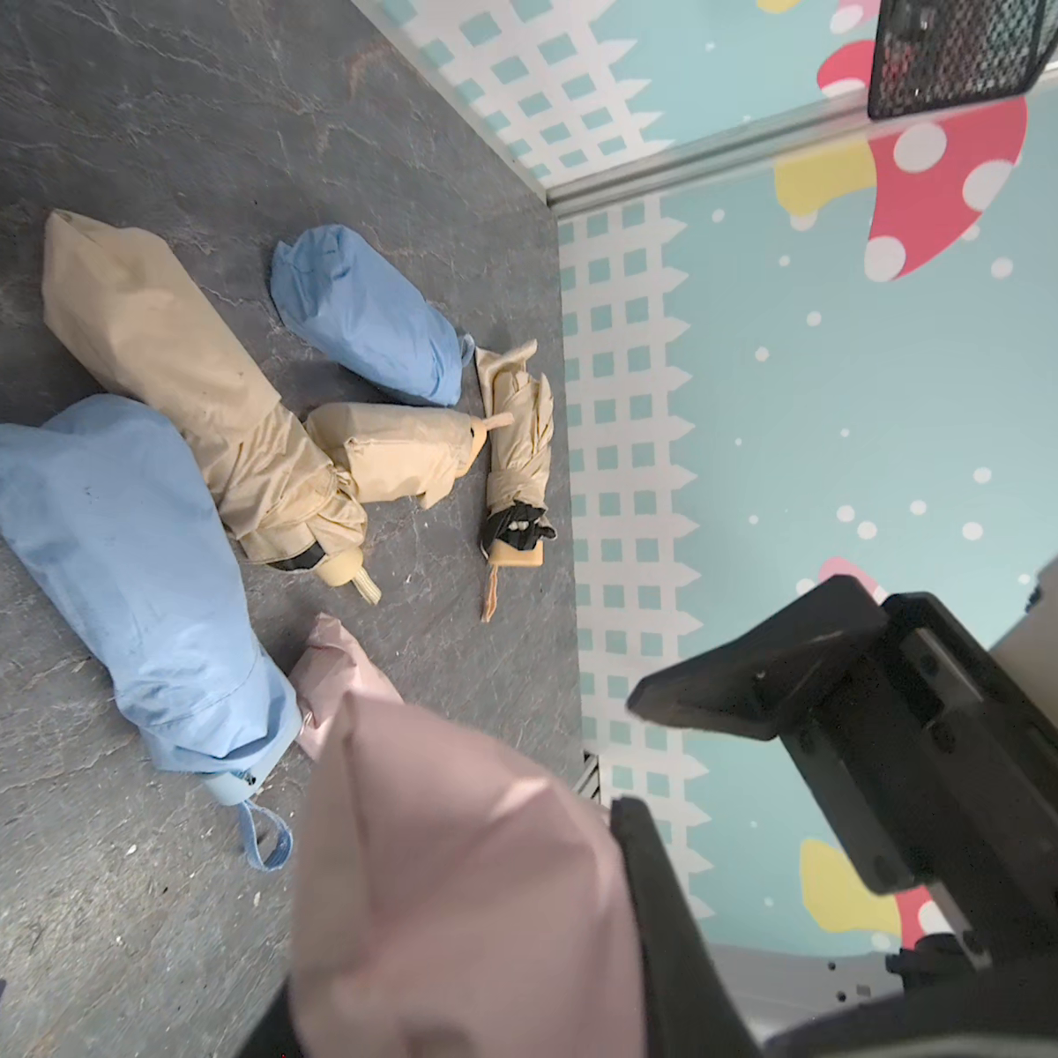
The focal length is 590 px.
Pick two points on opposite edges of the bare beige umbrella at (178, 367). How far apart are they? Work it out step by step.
Real size ~ 26.1 cm
Opposite edges: (49, 217), (377, 599)
Size in pixels = sqrt((377 - 49)**2 + (599 - 217)**2) = 503 px
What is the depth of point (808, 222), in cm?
68.9
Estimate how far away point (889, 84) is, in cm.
35.9
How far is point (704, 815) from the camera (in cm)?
77.4
